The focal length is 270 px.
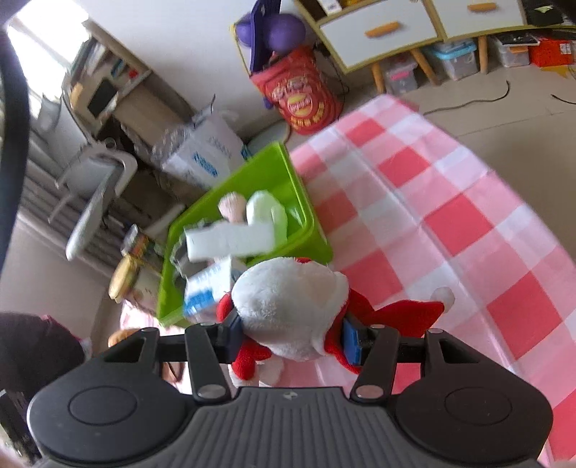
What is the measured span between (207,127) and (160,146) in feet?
0.795

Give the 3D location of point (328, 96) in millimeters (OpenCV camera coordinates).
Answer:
(156, -625, 958)

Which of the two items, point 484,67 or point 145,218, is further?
point 145,218

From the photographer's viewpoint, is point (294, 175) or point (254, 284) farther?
point (294, 175)

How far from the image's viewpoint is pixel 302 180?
1.326ft

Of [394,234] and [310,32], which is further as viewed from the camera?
[310,32]

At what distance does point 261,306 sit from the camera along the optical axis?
0.117 m

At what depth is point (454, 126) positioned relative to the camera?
64.8cm

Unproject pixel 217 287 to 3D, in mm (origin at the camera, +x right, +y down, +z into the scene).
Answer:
(-62, 32, 220)

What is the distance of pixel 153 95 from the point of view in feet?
3.746

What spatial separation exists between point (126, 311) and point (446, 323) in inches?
26.91

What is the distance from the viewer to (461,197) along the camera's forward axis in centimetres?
23.5

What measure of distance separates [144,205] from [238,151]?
91.6 centimetres

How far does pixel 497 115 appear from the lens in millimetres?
562

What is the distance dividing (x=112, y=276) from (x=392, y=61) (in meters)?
1.890

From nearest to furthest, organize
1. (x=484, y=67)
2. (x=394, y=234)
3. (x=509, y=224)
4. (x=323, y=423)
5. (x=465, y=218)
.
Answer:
(x=323, y=423) → (x=509, y=224) → (x=465, y=218) → (x=394, y=234) → (x=484, y=67)

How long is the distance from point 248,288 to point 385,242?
0.619 ft

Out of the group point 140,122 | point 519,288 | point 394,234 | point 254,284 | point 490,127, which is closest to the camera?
point 254,284

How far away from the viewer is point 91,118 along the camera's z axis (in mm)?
1335

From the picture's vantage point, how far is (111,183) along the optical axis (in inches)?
38.74

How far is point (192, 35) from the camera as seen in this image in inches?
33.89

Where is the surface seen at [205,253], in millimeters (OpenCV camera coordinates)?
(-88, 3, 272)

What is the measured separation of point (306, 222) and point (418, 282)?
0.390 ft
